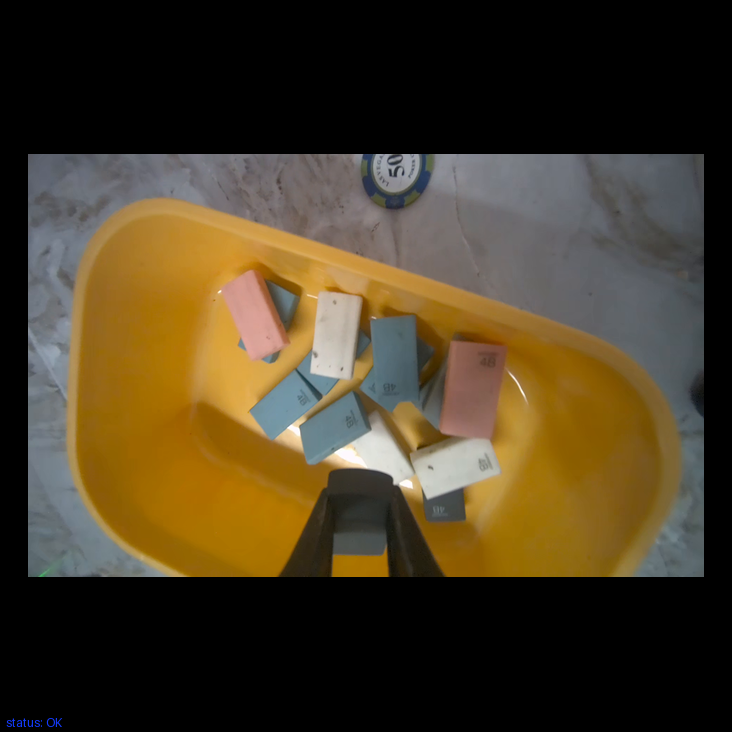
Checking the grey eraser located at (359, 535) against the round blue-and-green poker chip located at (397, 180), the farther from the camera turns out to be the round blue-and-green poker chip.
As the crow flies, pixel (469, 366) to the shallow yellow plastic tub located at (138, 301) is 16.7 cm.
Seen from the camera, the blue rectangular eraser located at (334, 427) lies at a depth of 14.4 cm.
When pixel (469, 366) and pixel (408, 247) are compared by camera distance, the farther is pixel (408, 247).
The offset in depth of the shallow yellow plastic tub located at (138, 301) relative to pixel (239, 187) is -3.1 cm.
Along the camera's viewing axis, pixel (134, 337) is 12.5 cm out.
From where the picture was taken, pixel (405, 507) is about 8.2 cm away.
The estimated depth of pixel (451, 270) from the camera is 13.9 cm.
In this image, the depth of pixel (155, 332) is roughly 13.4 cm.
